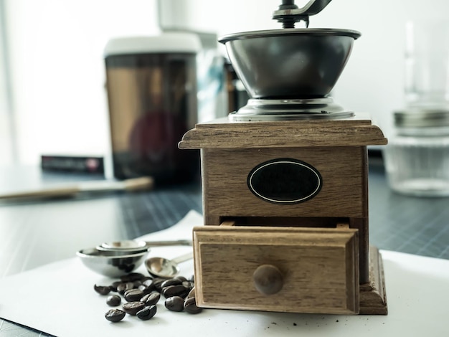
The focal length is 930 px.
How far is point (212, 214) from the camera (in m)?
0.592
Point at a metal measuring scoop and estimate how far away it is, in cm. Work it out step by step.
Position in the image: (138, 245)
Opposite edges: (96, 247), (191, 242)
Span in pixels = sqrt((191 - 96)**2 + (247 - 242)**2) = 95 px
True span ~ 7.1 cm
Depth = focal length * true span / span in pixels = 930 * 7.1 / 95 = 69.5 cm
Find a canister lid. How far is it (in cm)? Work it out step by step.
Position in the image: (154, 44)
Opposite edges: (105, 47), (200, 41)
Span in pixels = sqrt((200 - 105)**2 + (47 - 41)**2) = 95 px
True span ~ 10.2 cm
Depth = focal length * true span / span in pixels = 930 * 10.2 / 95 = 99.9 cm
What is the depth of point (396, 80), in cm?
106.9
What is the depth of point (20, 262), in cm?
71.7
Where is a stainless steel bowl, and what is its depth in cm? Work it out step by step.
Position in the image: (290, 61)
Opposite edges: (231, 62), (348, 57)
Span in pixels = sqrt((348 - 231)**2 + (62 - 57)**2) = 117 px
True span ~ 7.3 cm
Depth = focal length * true span / span in pixels = 930 * 7.3 / 117 = 58.0 cm
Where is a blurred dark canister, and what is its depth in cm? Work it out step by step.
Position in the image: (152, 105)
Opposite edges: (150, 36), (156, 184)
Span in pixels = sqrt((156 - 150)**2 + (184 - 36)**2) = 148 px
True span ~ 16.1 cm
Depth = focal length * true span / span in pixels = 930 * 16.1 / 148 = 101.2 cm
